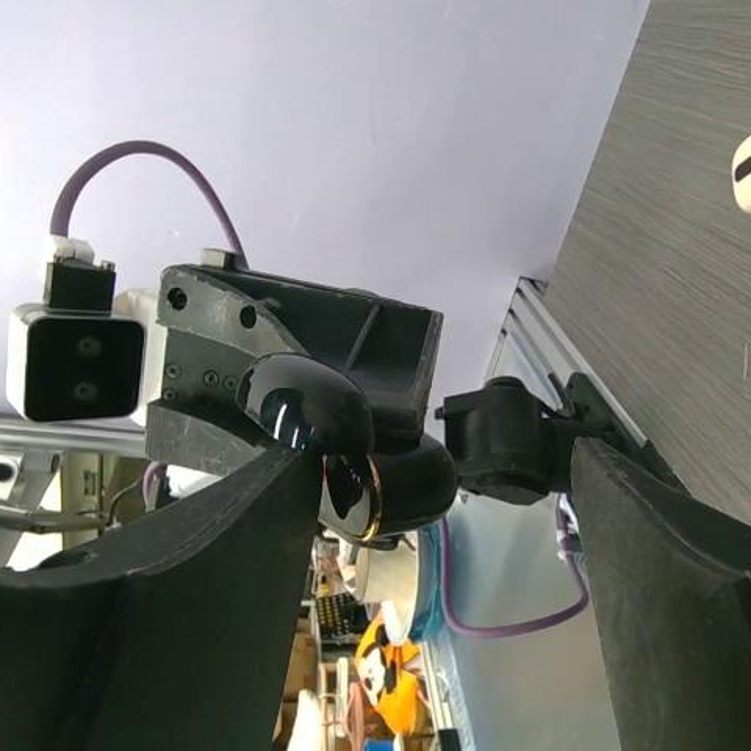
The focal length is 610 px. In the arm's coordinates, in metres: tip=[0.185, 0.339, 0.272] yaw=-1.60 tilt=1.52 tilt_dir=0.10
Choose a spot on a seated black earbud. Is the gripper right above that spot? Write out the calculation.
Seated black earbud: at (291, 395)
Going straight down, the gripper lands at: (444, 448)
Error right in the picture ≈ 0.005 m, ignoring height (the point only appears left of the landing spot because of the viewpoint)
Error up in the picture ≈ 0.004 m
Picture right, in the arm's axes = (cos(yaw), sin(yaw)) = (cos(-1.60), sin(-1.60)) = (-0.029, -1.000)
Picture up, in the arm's axes = (-sin(yaw), cos(yaw)) = (1.000, -0.029)
Move = error right × picture right + error up × picture up = 0.005 × (-0.029, -1.000) + 0.004 × (1.000, -0.029) = (0.004, -0.005) m
Goal = tip + move = (0.185, 0.339) + (0.004, -0.005) = (0.189, 0.334) m
Distance to move = √(0.004² + (-0.005)²) = 0.006 m
Lined up (within 0.02 m)? 0.006 < 0.02, so yes
